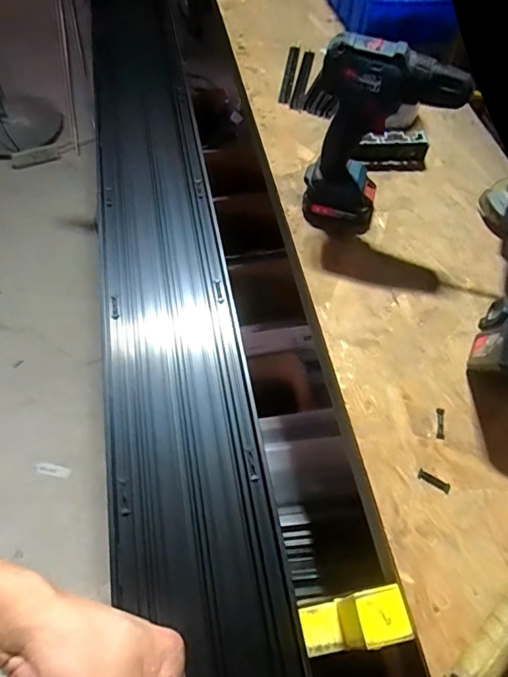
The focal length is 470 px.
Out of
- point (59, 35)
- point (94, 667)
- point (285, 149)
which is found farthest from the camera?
point (59, 35)

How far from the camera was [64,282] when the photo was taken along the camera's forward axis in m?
1.75

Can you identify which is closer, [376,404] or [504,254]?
[376,404]

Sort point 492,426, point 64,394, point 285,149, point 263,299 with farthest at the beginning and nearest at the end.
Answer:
point 64,394, point 263,299, point 285,149, point 492,426

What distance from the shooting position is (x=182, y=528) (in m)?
0.44

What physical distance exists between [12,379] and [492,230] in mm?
1470

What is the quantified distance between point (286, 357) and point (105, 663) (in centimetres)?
91.4

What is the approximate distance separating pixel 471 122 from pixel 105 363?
71.6 cm

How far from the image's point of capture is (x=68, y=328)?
1667mm

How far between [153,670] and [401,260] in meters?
0.53

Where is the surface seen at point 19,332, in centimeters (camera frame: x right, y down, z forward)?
(-84.3, -2.3, 168.2)

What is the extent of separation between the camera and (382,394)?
520 millimetres

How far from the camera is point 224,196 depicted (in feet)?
4.01

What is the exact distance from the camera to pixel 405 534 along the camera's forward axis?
0.44 m

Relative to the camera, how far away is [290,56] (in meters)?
0.86

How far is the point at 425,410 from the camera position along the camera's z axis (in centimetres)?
50.9

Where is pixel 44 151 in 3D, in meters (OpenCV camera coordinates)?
(-0.934, -0.835, 2.086)

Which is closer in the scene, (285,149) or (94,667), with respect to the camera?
(94,667)

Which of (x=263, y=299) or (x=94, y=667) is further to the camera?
(x=263, y=299)

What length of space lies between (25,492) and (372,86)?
1450mm

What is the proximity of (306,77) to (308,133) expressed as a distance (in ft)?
0.53

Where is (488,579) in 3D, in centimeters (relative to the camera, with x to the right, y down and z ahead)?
(21.4, 22.0, 42.7)

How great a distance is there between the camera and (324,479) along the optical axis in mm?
854
